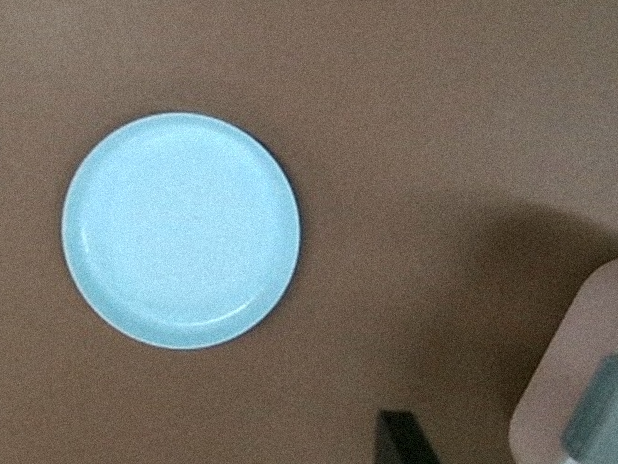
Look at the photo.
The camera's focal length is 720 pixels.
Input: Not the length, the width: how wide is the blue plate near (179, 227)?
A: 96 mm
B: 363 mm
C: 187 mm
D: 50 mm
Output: C
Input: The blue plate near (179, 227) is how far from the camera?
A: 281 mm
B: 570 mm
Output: B
